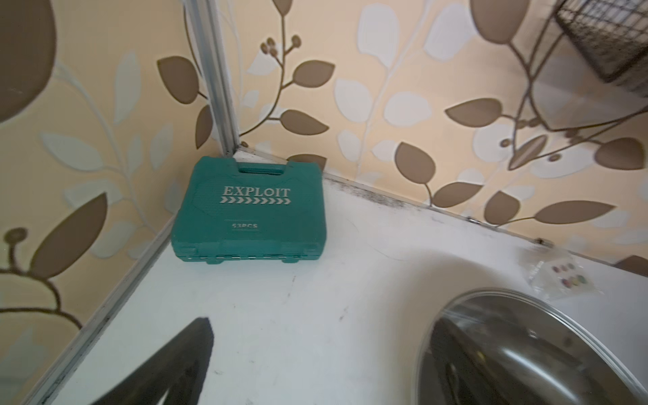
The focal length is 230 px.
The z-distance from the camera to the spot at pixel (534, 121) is 36.8 cm.
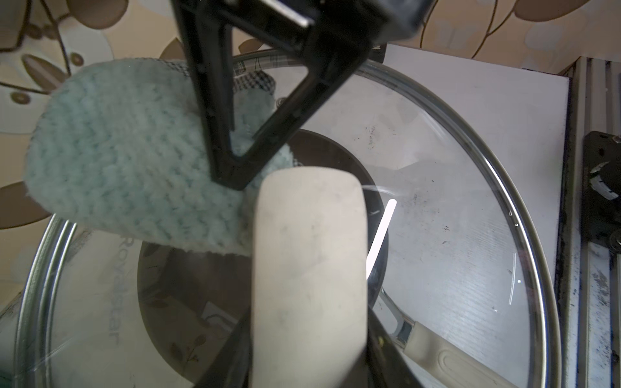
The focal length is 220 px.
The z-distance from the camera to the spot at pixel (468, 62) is 49.1 cm.
